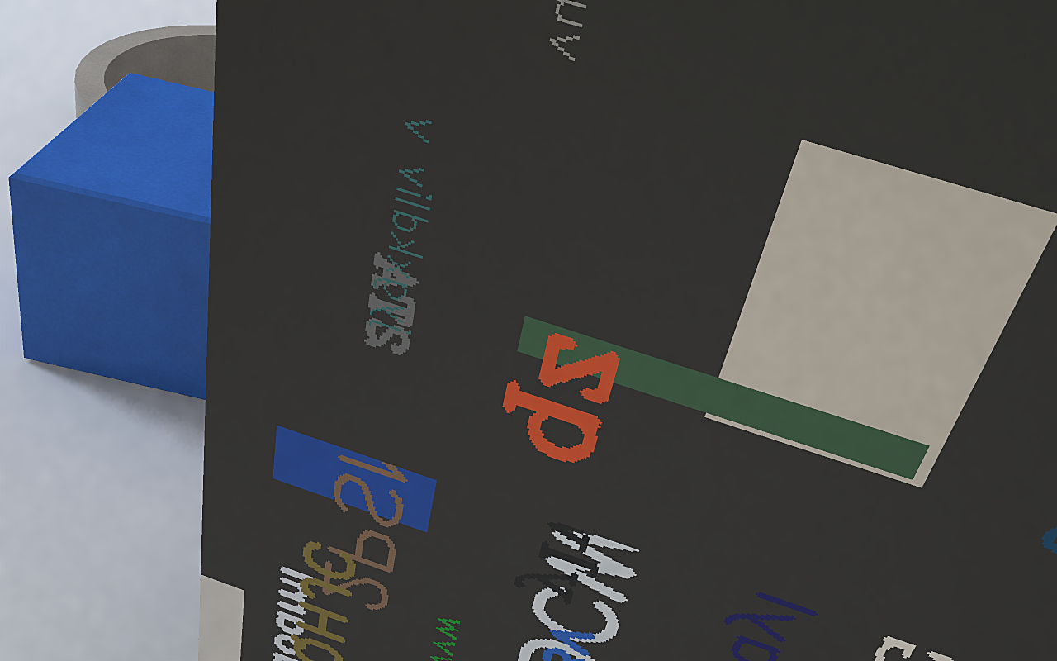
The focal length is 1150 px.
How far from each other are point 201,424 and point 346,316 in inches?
5.96

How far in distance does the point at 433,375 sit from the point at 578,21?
42 millimetres

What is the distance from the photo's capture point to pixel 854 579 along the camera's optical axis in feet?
0.391

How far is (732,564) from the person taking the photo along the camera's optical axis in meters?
0.123

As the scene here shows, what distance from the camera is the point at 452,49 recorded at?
0.101 metres

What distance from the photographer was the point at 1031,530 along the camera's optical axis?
0.361 ft

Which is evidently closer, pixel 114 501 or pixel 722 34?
pixel 722 34

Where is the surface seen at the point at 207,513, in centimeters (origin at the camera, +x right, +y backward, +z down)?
(-4.0, -14.2, 2.3)

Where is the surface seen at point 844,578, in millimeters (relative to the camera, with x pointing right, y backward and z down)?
(33, -120, 26)

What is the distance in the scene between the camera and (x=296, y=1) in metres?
0.103

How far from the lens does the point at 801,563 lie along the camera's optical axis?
0.120 metres

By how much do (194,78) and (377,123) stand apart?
11.72 inches

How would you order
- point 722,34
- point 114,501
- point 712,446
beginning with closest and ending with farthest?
point 722,34 < point 712,446 < point 114,501

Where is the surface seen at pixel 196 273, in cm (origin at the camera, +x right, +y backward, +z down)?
(-7.1, -24.6, -1.2)

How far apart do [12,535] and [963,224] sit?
0.194m

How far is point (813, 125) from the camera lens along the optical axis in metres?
0.096

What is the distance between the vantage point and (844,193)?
0.098 meters

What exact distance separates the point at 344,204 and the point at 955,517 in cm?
6.7

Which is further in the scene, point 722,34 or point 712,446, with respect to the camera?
point 712,446

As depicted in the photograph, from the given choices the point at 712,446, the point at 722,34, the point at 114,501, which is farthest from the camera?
the point at 114,501

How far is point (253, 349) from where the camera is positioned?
12.6 centimetres

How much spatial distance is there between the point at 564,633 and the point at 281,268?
54mm
